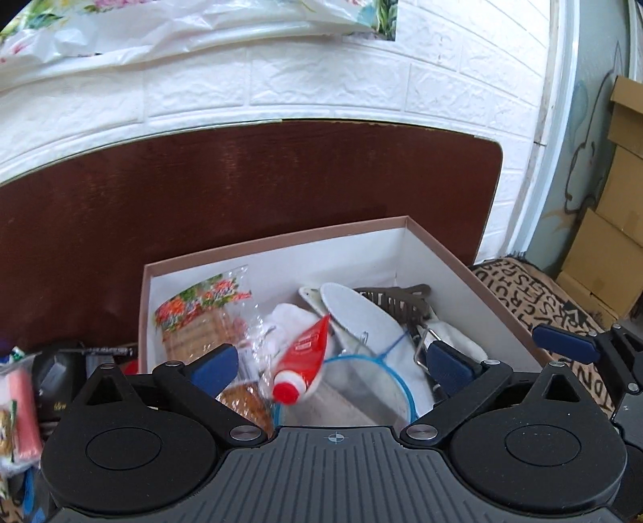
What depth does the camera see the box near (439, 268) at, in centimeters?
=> 32.0 centimeters, roughly.
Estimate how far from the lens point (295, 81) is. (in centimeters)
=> Its depth is about 25.7 centimeters.
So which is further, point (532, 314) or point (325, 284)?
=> Point (532, 314), it's more distant.
